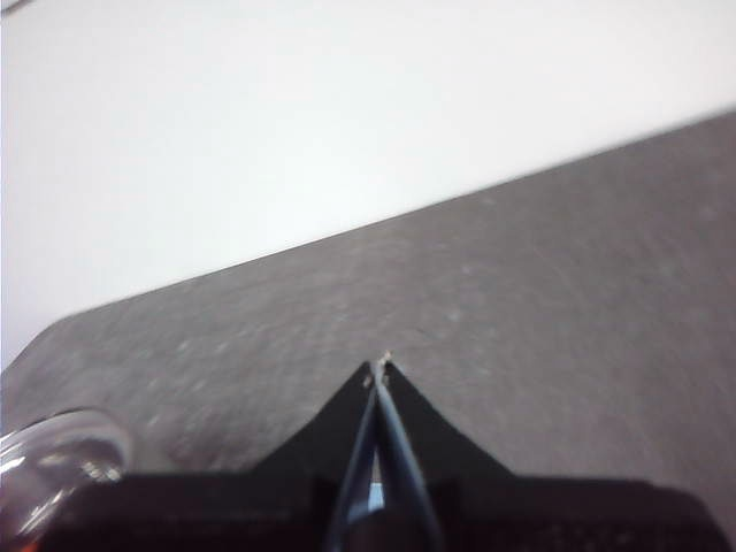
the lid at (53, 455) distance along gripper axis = 0.240 m
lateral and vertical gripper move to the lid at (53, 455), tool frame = left by 0.274 m, down by 0.231 m
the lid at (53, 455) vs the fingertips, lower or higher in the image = lower
